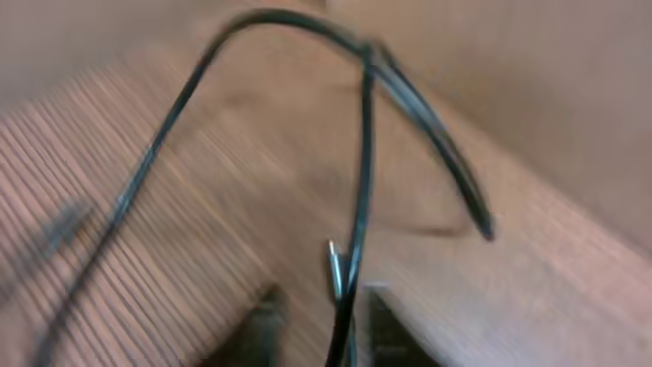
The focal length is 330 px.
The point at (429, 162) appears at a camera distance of 21 cm.
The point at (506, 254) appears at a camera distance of 19 cm.
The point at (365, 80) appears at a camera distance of 24 cm.
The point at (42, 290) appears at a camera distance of 16 cm.
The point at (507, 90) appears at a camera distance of 19 cm.
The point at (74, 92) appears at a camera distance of 22 cm.
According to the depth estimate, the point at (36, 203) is 18 cm from the camera.
